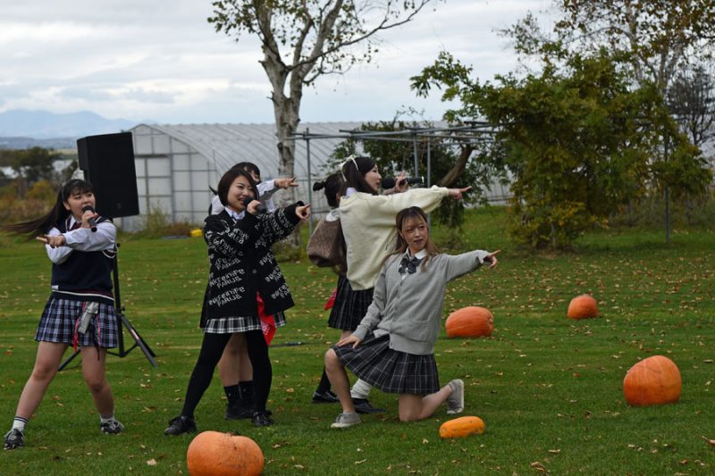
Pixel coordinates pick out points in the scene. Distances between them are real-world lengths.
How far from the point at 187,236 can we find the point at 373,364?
28.2 metres

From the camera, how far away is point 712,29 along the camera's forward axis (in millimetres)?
22562

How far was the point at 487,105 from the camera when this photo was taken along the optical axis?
21562mm

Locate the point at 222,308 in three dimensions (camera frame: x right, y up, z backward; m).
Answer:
(-0.88, -0.46, -6.98)

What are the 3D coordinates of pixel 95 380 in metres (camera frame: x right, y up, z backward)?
(-1.69, -0.92, -6.91)

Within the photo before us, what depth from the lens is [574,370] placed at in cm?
908

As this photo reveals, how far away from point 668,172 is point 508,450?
17.4 meters

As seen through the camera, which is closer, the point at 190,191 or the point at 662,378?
the point at 662,378

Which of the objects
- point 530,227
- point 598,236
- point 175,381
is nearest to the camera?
point 175,381

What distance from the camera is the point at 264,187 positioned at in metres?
8.16

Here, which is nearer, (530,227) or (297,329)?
(297,329)

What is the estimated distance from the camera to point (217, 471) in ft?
19.1

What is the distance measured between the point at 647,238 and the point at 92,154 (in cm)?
1784

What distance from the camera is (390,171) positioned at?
91.2ft

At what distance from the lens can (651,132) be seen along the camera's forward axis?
74.3ft

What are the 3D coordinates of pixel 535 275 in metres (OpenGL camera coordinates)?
(3.09, -0.65, -18.56)

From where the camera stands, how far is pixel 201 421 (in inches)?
298

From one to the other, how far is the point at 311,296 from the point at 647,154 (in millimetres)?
9087

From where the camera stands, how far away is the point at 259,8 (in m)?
24.1

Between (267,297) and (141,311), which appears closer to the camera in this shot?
(267,297)

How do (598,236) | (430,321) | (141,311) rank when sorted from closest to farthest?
1. (430,321)
2. (141,311)
3. (598,236)

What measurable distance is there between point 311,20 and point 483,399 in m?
18.6

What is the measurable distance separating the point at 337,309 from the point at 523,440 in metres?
1.89
